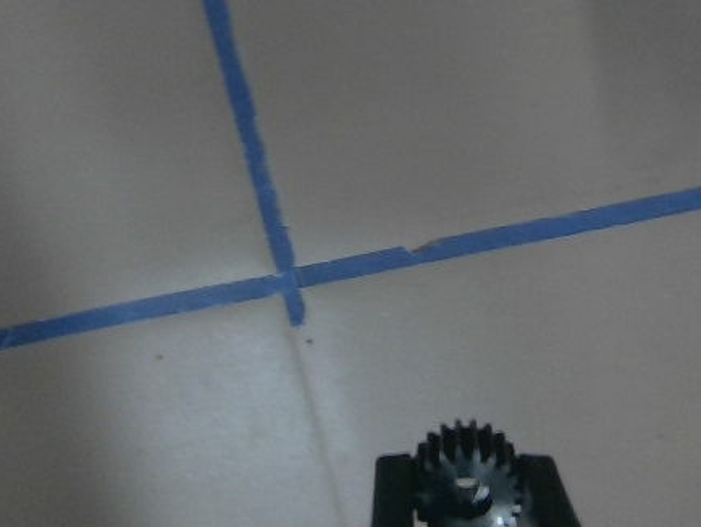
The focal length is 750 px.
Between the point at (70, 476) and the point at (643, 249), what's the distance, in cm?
28.2 cm.
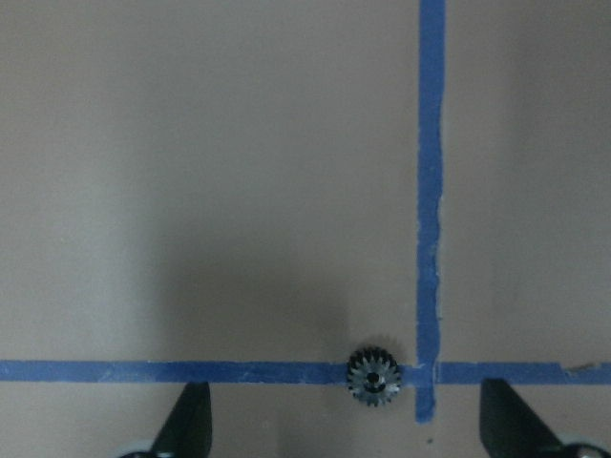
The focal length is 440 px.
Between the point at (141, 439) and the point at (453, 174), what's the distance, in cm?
16.8 cm.
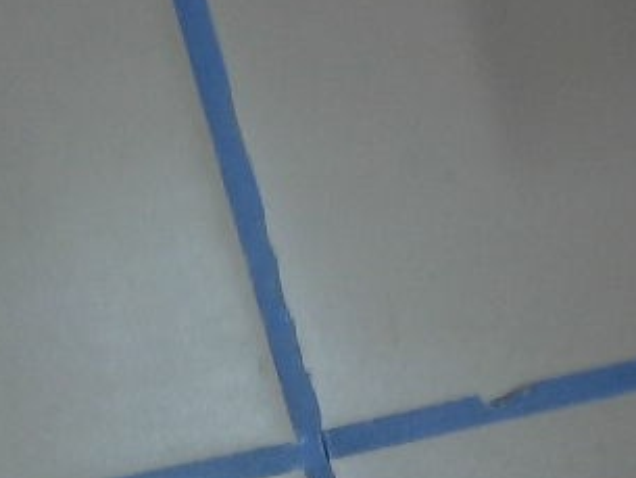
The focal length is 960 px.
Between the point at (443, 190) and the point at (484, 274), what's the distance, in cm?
2.8 cm.
